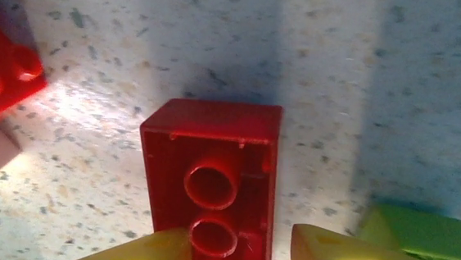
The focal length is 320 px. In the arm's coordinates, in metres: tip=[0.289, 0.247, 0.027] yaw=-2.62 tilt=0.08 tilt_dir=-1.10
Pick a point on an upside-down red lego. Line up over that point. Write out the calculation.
Upside-down red lego: pixel (220, 184)
Spot straight below the gripper: (241, 240)
Gap right in the picture ≈ -0.005 m
Gap up in the picture ≈ 0.021 m
Picture right, in the arm's axes = (cos(yaw), sin(yaw)) = (cos(-2.62), sin(-2.62)) = (-0.867, -0.498)
Picture up, in the arm's axes = (-sin(yaw), cos(yaw)) = (0.498, -0.867)
Move = gap right × picture right + gap up × picture up = -0.005 × (-0.867, -0.498) + 0.021 × (0.498, -0.867) = (0.015, -0.016) m
Goal = tip + move = (0.289, 0.247) + (0.015, -0.016) = (0.304, 0.231) m
Distance to move = √(0.015² + (-0.016)²) = 0.022 m
Lined up before the move (within 0.02 m)? 0.022 ≥ 0.02, so no
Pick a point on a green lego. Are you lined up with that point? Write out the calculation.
Green lego: pixel (424, 236)
Spot straight below the gripper: (241, 240)
Gap right in the picture ≈ 0.052 m
Gap up in the picture ≈ 0.001 m
Picture right, in the arm's axes = (cos(yaw), sin(yaw)) = (cos(-2.62), sin(-2.62)) = (-0.867, -0.498)
Picture up, in the arm's axes = (-sin(yaw), cos(yaw)) = (0.498, -0.867)
Move = gap right × picture right + gap up × picture up = 0.052 × (-0.867, -0.498) + 0.001 × (0.498, -0.867) = (-0.045, -0.027) m
Goal = tip + move = (0.289, 0.247) + (-0.045, -0.027) = (0.244, 0.220) m
Distance to move = √((-0.045)² + (-0.027)²) = 0.052 m
Lined up (within 0.02 m)? 0.052 ≥ 0.02, so no
